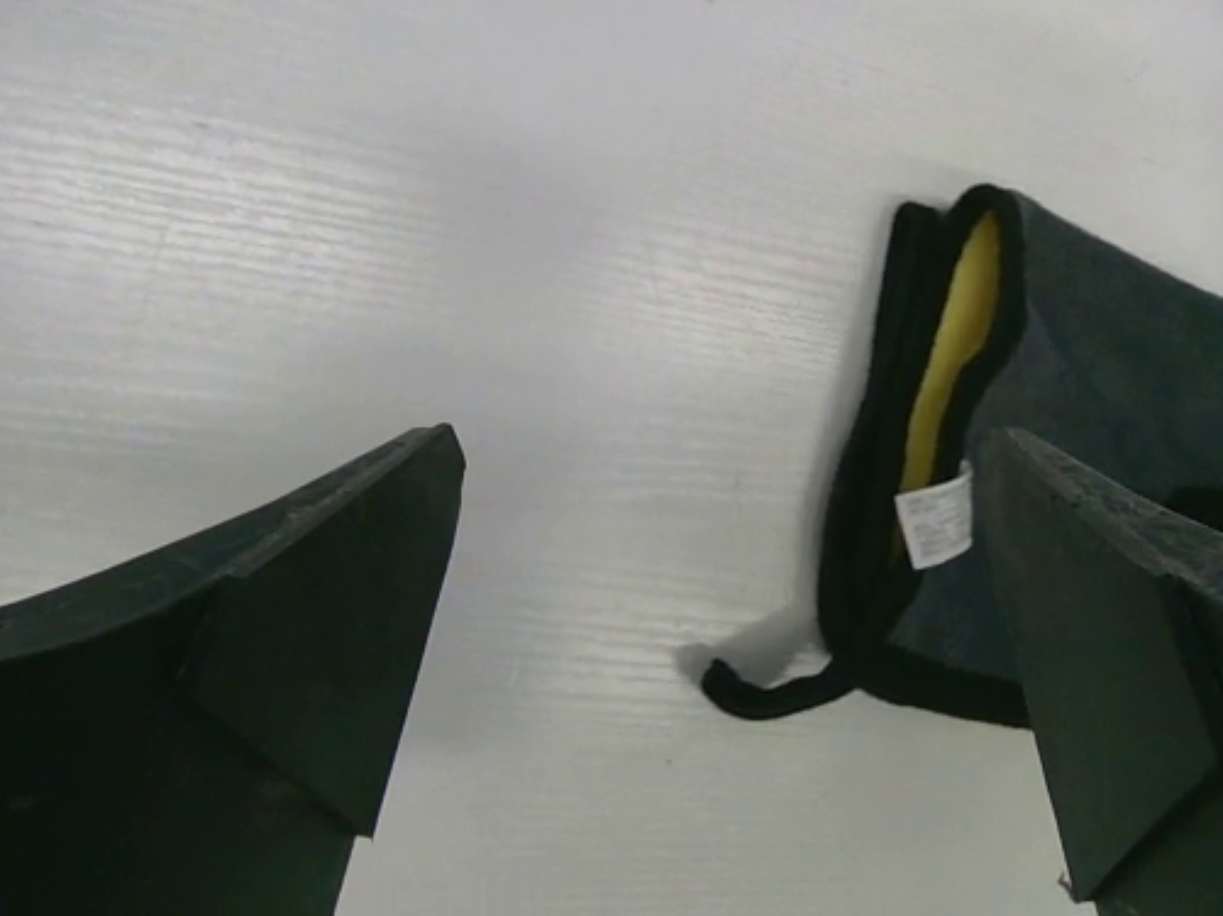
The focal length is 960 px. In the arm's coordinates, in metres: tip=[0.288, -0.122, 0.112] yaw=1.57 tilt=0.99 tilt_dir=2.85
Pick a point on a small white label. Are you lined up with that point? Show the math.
Small white label: at (936, 514)
Where the gripper would land if lowered vertically: (576, 421)
Gap right in the image: about 0.098 m
Gap up in the image: about -0.028 m
Image right, in the arm's axes = (cos(yaw), sin(yaw)) = (cos(1.57), sin(1.57)) = (0.001, 1.000)
Image up, in the arm's axes = (-sin(yaw), cos(yaw)) = (-1.000, 0.001)
Move = gap right * image right + gap up * image up = 0.098 * (0.001, 1.000) + (-0.028) * (-1.000, 0.001) = (0.028, 0.098) m
New position = tip + move = (0.288, -0.122) + (0.028, 0.098) = (0.316, -0.024) m
Length of the move = sqrt(0.028^2 + 0.098^2) = 0.102 m
Lined up (within 0.02 m)? 0.102 >= 0.02, so no
